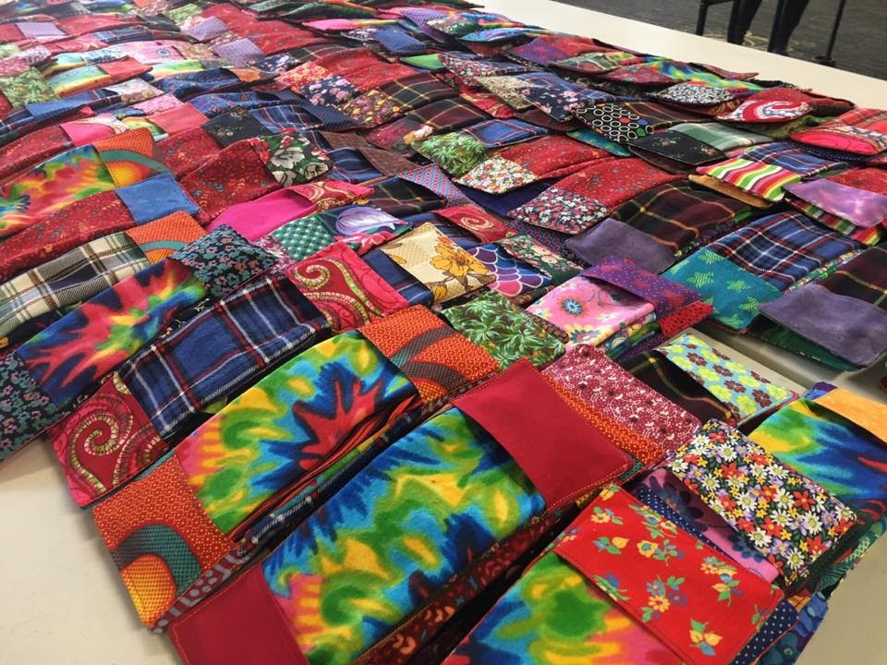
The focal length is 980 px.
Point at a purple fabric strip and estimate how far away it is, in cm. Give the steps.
Location: (643, 284)
Edge pixels: (588, 268), (695, 301)
Size in the image = √((695 − 588)² + (301 − 268)²) = 112 px
True size ≈ 10.5 cm
Distance = focal length × true size / size in the image = 980 × 10.5 / 112 = 91.9 cm
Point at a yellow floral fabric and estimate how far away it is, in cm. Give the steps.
Location: (438, 262)
Edge pixels: (394, 240), (482, 285)
Size in the image = √((482 − 394)² + (285 − 240)²) = 99 px
True size ≈ 9.5 cm
Distance = focal length × true size / size in the image = 980 × 9.5 / 99 = 94.0 cm
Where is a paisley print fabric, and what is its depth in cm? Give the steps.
Location: (105, 441)
Edge pixels: (72, 495), (133, 397)
Size in the image = √((133 − 72)² + (495 − 397)²) = 115 px
True size ≈ 9.5 cm
Distance = focal length × true size / size in the image = 980 × 9.5 / 115 = 81.0 cm
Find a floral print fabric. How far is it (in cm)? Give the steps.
Location: (762, 498)
Edge pixels: (688, 444), (831, 548)
Size in the image = √((831 − 688)² + (548 − 444)²) = 177 px
True size ≈ 12.7 cm
Distance = focal length × true size / size in the image = 980 × 12.7 / 177 = 70.3 cm
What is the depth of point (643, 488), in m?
0.737
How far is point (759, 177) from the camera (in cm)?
105.9
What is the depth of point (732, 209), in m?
1.038
